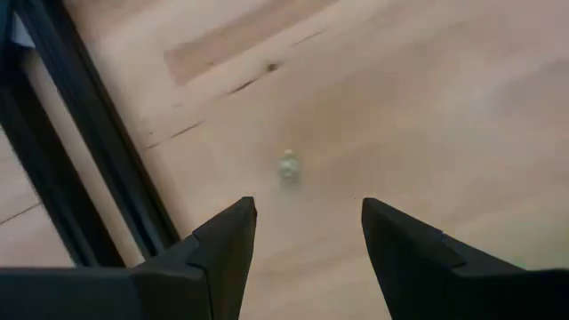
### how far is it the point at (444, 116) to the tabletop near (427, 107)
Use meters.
0.01 meters

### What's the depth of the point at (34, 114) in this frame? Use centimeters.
20 centimeters

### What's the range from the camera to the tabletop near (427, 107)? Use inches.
7 inches

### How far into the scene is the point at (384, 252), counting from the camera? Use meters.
0.09 meters

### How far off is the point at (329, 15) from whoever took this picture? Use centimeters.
17 centimeters

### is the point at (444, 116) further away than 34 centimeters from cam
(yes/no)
no

